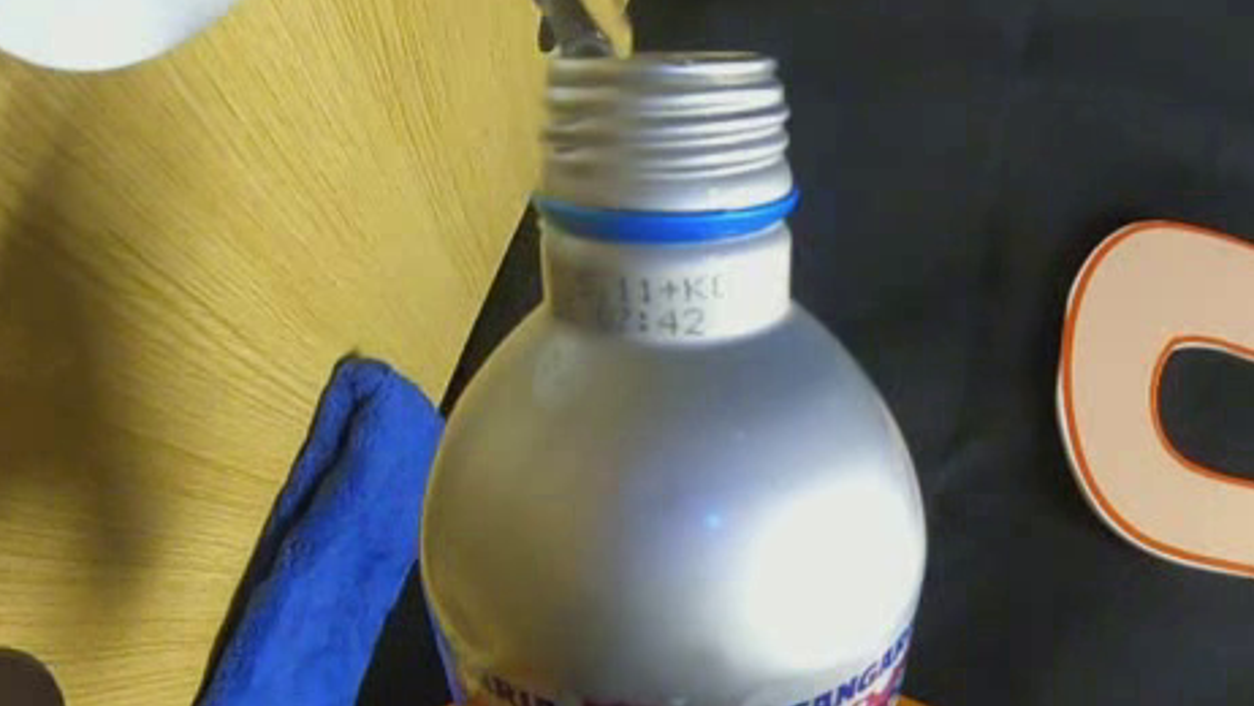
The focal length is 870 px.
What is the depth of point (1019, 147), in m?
0.574
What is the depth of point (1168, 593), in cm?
45.4
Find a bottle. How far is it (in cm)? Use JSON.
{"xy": [669, 506], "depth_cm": 8.2}
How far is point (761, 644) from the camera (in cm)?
8.3
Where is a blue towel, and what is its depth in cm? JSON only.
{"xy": [343, 533], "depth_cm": 30.2}
